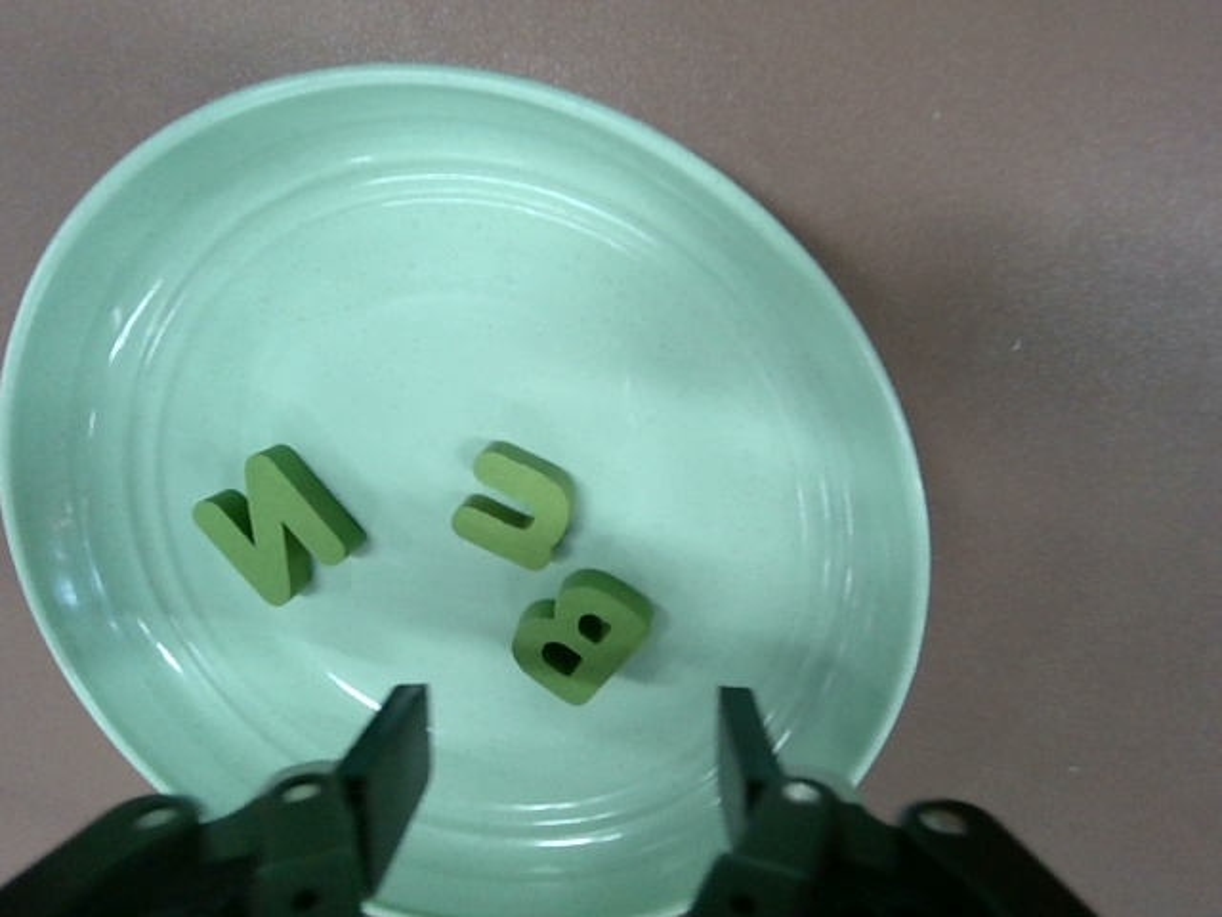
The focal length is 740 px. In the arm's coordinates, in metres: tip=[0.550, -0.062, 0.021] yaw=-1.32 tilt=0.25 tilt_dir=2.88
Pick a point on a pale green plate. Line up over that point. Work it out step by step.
Pale green plate: pixel (800, 383)
Spot straight below the gripper: (581, 707)
Gap right in the image: about 0.047 m
Gap up in the image: about 0.080 m
Image right, in the arm's axes = (cos(yaw), sin(yaw)) = (cos(-1.32), sin(-1.32)) = (0.248, -0.969)
Image up, in the arm's axes = (-sin(yaw), cos(yaw)) = (0.969, 0.248)
Move = gap right * image right + gap up * image up = 0.047 * (0.248, -0.969) + 0.080 * (0.969, 0.248) = (0.089, -0.026) m
Target = tip + move = (0.550, -0.062) + (0.089, -0.026) = (0.639, -0.088) m
Length of the move = sqrt(0.089^2 + (-0.026)^2) = 0.093 m
Lined up already (within 0.02 m)? 0.093 >= 0.02, so no
